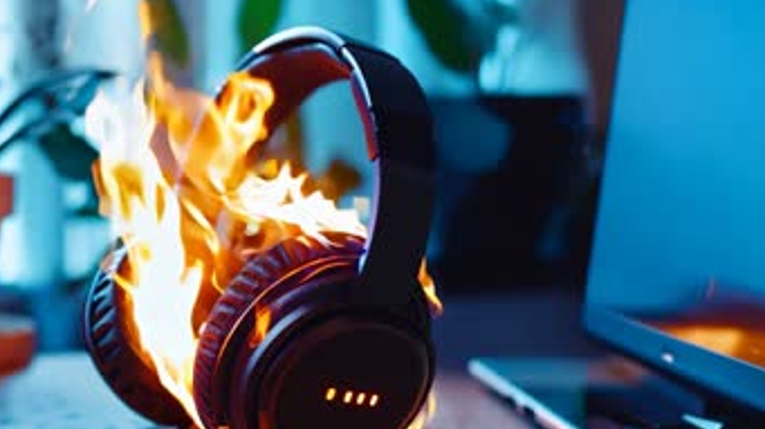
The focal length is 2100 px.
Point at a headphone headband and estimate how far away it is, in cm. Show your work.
Location: (380, 133)
Opposite edges: (312, 28), (416, 281)
Apparent size = √((416 − 312)² + (281 − 28)²) = 274 px
Real size ≈ 11.6 cm
Depth = focal length × real size / apparent size = 2100 × 11.6 / 274 = 88.9 cm
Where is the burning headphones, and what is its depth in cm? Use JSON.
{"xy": [308, 293], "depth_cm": 88.8}
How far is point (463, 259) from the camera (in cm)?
167.9
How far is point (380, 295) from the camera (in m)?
0.888
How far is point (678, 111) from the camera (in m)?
1.095
